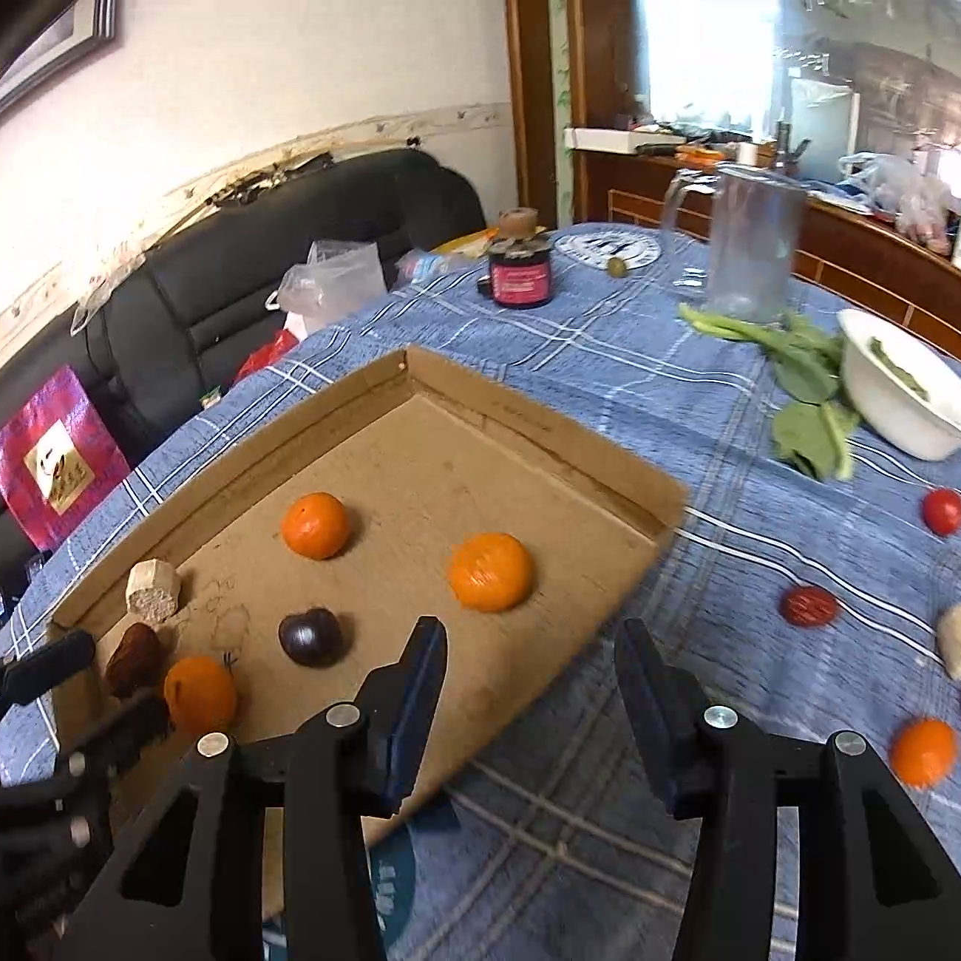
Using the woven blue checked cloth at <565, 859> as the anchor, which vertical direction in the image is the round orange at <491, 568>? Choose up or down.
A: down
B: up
B: up
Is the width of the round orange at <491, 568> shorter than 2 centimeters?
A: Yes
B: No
B: No
